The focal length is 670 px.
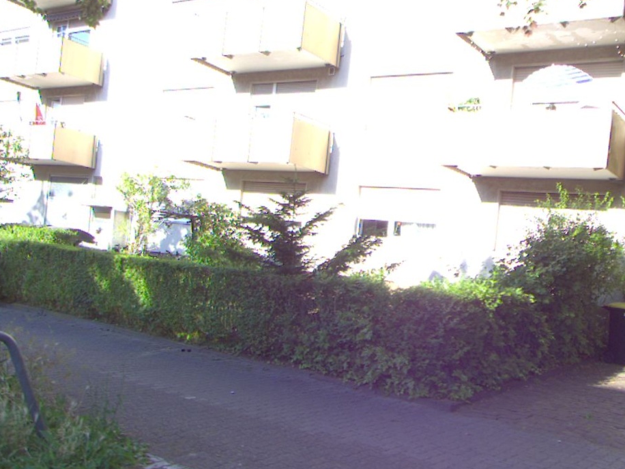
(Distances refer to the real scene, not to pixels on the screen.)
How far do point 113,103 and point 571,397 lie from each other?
20.1 m

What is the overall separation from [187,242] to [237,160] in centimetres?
438

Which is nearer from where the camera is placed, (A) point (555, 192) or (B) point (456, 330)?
(B) point (456, 330)

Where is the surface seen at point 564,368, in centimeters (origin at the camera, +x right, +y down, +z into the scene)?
(394, 201, 1001)

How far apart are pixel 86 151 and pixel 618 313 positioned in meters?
18.9

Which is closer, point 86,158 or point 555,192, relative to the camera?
point 555,192

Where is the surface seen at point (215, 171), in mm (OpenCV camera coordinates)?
(-2773, -1741, 20668)

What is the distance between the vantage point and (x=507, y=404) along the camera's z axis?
7.46 meters

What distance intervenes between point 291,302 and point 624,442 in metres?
4.42

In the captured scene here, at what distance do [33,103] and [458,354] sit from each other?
24388 mm

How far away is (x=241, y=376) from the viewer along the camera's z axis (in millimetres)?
8121

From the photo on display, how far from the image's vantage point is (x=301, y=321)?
876 centimetres

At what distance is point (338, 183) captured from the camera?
17.9 m

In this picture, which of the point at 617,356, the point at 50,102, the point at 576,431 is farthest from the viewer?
the point at 50,102

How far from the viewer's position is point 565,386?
886 cm

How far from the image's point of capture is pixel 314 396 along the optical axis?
7.23 m

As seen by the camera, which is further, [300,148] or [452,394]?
[300,148]

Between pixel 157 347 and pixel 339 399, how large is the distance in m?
3.58

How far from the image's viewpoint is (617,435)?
6.26 m

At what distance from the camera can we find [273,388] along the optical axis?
24.7ft

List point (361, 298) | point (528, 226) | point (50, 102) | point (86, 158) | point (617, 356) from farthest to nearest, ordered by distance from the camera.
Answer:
point (50, 102) → point (86, 158) → point (528, 226) → point (617, 356) → point (361, 298)

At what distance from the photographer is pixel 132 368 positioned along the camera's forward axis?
26.9 ft

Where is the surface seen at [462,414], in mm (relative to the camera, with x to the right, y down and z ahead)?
(1597, 1859, 6961)
